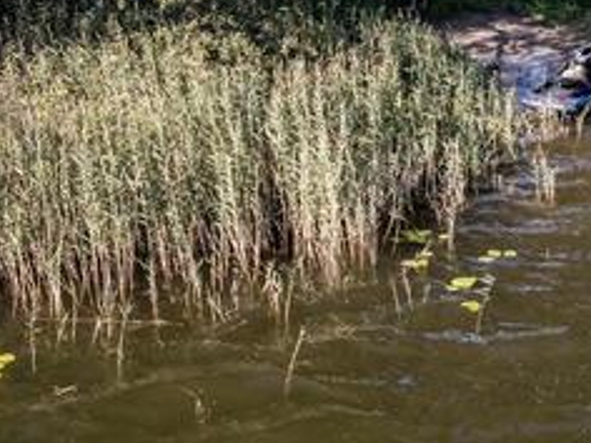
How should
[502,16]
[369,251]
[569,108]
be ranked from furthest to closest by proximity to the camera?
[502,16], [569,108], [369,251]

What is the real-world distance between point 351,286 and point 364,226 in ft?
2.60

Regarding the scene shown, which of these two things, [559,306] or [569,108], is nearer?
[559,306]

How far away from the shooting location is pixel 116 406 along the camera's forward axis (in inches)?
316

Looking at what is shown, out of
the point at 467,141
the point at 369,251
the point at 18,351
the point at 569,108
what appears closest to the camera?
the point at 18,351

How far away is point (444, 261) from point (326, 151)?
1706 millimetres

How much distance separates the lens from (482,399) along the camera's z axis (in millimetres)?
7795

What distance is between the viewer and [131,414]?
7916 millimetres

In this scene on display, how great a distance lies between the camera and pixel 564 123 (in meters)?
15.1

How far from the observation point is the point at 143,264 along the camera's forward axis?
10.1 m

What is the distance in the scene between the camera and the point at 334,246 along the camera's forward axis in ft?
33.4

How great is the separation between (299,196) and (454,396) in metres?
3.32

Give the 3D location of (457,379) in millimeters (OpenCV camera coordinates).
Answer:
(1296, 1264, 8125)

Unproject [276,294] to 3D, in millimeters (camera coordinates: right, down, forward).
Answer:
(-159, 684, 9681)

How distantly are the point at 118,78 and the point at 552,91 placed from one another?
705 cm

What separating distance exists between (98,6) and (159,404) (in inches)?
337

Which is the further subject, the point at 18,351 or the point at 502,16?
the point at 502,16

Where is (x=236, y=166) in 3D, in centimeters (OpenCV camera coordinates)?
(-55, -52, 1038)

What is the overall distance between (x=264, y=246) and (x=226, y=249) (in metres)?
0.69

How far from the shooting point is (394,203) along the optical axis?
1120 centimetres

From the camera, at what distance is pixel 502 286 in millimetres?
9854

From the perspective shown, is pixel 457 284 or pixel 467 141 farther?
pixel 467 141

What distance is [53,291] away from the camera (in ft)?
31.1
